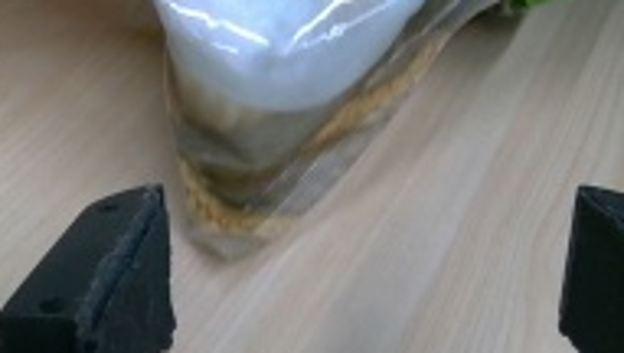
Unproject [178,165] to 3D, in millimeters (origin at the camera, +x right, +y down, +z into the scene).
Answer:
(-36, -3, 188)

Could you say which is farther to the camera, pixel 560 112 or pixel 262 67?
pixel 560 112

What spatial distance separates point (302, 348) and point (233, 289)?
0.021 m

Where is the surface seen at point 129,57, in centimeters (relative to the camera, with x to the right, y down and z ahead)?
(-5.5, -3.5, 21.1)

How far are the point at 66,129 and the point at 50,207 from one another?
0.027 meters

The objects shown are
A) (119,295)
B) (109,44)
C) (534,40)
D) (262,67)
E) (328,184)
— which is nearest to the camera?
(119,295)

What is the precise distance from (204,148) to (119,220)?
0.082m

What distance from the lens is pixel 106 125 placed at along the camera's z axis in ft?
0.631

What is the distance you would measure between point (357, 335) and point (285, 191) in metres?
0.041

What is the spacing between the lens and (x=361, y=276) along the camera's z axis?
0.176 metres

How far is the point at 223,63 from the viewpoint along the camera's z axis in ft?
0.540

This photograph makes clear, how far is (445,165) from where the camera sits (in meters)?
0.206

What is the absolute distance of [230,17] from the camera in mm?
169

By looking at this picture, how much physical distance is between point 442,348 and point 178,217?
2.84 inches

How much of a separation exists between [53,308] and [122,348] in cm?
1.0

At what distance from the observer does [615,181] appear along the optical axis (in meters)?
0.215

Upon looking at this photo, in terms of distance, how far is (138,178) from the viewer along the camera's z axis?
0.183 meters

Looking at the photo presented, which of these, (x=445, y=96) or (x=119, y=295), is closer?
(x=119, y=295)

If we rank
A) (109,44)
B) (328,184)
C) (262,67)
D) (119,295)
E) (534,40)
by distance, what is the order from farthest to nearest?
(534,40) > (109,44) > (328,184) > (262,67) > (119,295)

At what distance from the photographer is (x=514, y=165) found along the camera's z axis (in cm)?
21.1

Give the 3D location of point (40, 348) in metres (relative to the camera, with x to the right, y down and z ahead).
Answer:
(-0.026, 0.017, 0.067)

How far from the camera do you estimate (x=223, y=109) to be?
166 millimetres

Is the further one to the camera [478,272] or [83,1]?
[83,1]
